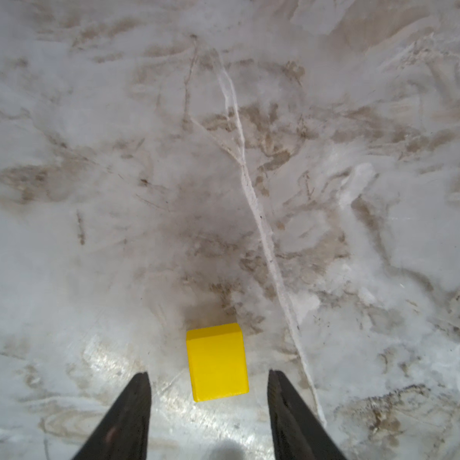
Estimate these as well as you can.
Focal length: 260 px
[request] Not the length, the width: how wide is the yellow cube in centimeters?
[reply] 3.0cm.
